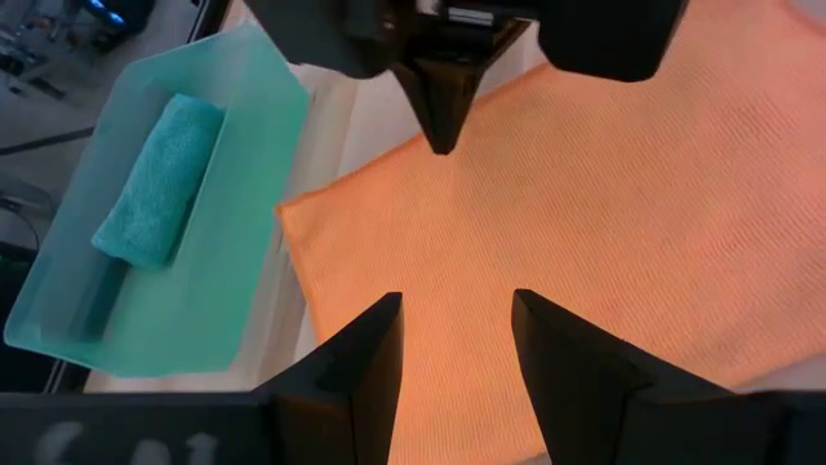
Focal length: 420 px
- Which image direction, left or right, takes a centred tool toward the orange microfiber towel at (624,198)?
A: right B: left
- A
- If the right half of the photo were blacked out, could you still see the part of the orange microfiber towel at (624,198)?
A: no B: yes
- A
- If this image were projected onto a see-through screen, is the teal towel at (136,237) on the left or right for viewers behind the screen?
A: right B: left
- A
- In a list sorted by decreasing x-coordinate, would an object exactly at the image centre come before or after the teal towel at (136,237)?
A: before B: after
- A
- Swinging the camera right or left: which one points it more away from the translucent teal basket at (133,322)?
A: left B: right
- B
